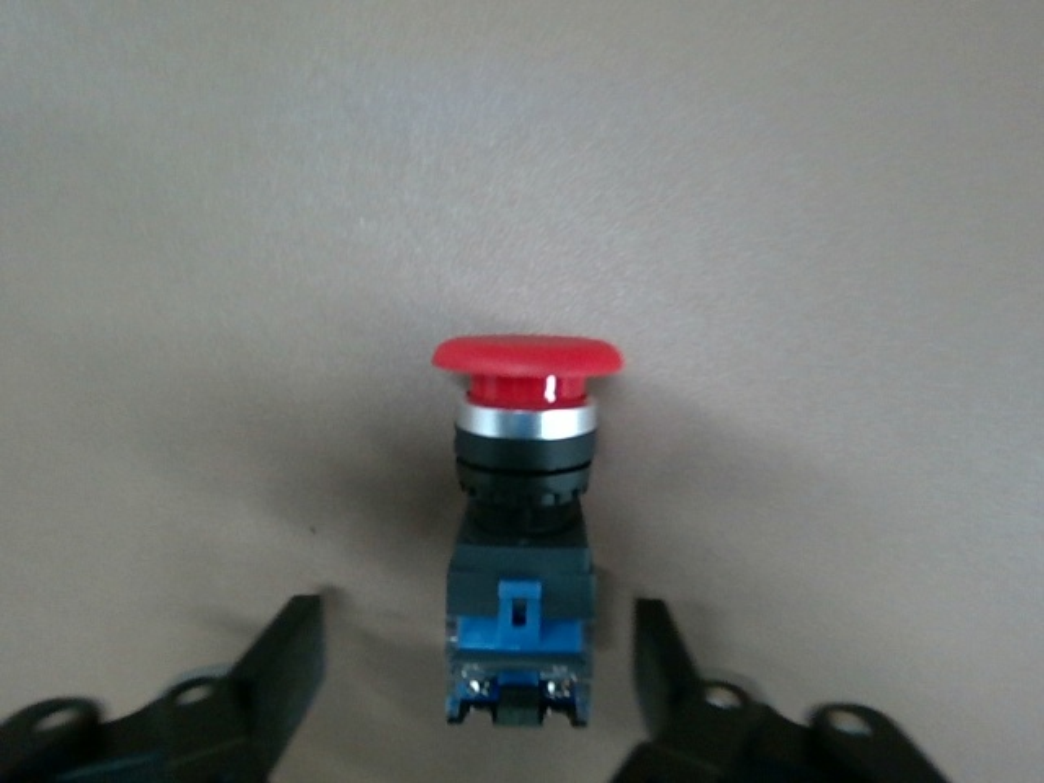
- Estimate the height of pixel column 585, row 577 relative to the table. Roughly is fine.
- 31 millimeters
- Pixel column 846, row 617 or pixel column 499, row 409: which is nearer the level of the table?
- Pixel column 846, row 617
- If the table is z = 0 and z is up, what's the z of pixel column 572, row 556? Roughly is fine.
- 31 millimeters
